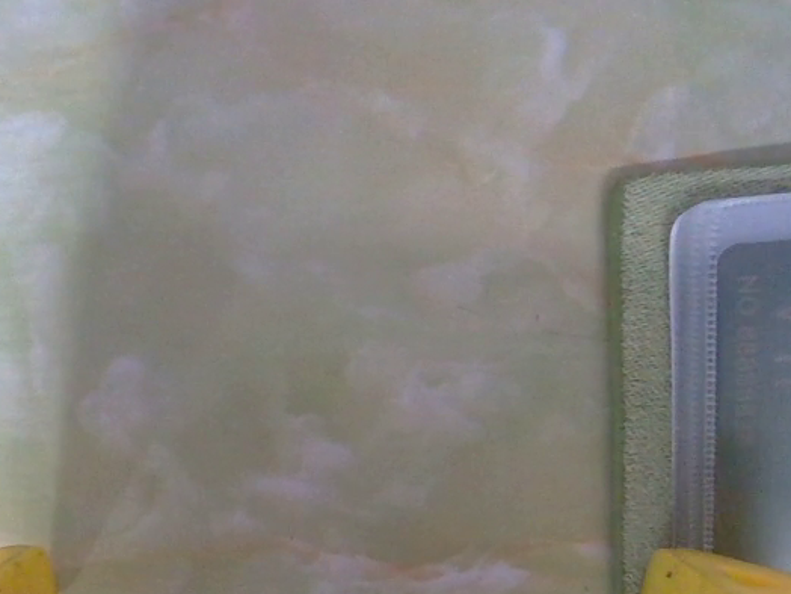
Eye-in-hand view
Q: How far forward must the end effector still travel before its fingertips come level with the dark VIP card in centimeters? Digits only.
A: 1.7
Q: How much do the fingers need to go left or right to get in line with the dark VIP card in centimeters?
A: right 6.4
